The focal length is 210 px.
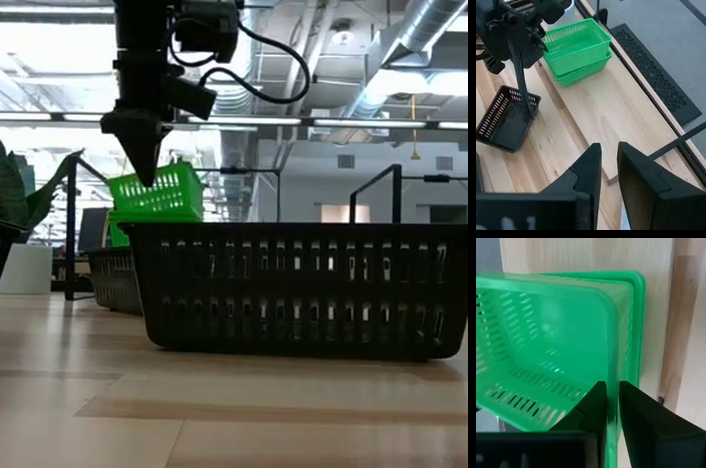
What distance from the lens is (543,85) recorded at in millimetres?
610

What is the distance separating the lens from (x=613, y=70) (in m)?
0.581

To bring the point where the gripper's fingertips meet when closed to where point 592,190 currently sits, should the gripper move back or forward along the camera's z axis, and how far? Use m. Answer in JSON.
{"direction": "back", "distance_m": 0.046}

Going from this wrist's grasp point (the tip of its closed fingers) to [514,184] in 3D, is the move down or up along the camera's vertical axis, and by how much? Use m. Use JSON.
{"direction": "down", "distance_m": 0.147}

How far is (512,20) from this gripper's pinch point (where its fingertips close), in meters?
0.243

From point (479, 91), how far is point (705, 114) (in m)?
1.462

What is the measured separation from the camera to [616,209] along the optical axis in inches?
18.80

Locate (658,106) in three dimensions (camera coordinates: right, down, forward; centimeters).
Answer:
(18.1, -2.3, 56.0)

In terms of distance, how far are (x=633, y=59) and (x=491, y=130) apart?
2.352 feet

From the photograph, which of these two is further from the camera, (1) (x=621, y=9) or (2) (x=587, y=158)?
(1) (x=621, y=9)

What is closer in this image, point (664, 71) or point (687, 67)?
point (664, 71)

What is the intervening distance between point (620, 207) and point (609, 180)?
67 millimetres

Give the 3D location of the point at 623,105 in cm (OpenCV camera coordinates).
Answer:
(8.4, -2.4, 53.7)

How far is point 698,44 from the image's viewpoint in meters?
1.775

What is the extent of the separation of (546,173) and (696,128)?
34.9 cm

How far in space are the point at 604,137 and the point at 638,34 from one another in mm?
1553

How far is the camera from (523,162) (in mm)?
516

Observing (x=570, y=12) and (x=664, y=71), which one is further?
(x=664, y=71)

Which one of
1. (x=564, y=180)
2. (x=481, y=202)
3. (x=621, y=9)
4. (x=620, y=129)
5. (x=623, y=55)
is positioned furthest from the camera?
(x=621, y=9)

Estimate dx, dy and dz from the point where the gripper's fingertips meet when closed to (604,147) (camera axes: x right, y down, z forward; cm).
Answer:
(2.2, 5.8, 38.1)

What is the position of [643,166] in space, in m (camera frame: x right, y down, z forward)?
(0.019, 0.019, 0.077)

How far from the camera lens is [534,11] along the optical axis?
0.377 metres

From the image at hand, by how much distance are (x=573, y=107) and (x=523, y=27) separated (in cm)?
26.8

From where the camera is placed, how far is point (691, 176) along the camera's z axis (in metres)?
0.509

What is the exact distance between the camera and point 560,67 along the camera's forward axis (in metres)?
0.492

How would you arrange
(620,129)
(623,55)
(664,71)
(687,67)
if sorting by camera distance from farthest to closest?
1. (687,67)
2. (664,71)
3. (623,55)
4. (620,129)

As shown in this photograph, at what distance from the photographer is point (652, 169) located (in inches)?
2.92
